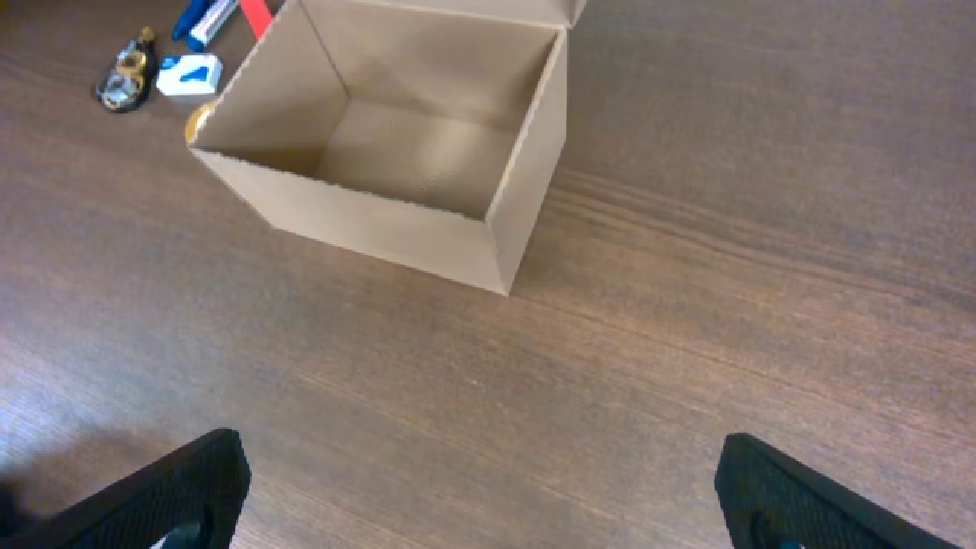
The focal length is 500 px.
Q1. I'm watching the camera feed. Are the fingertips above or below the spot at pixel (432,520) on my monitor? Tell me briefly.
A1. The fingertips appear above the spot at pixel (432,520) in the image.

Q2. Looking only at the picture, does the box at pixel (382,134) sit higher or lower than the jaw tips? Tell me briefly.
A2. In the picture, the box at pixel (382,134) appears higher than the jaw tips.

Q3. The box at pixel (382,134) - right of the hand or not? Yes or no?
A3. no

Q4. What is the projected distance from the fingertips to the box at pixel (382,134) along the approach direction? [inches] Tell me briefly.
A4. 13.3in along the approach axis.

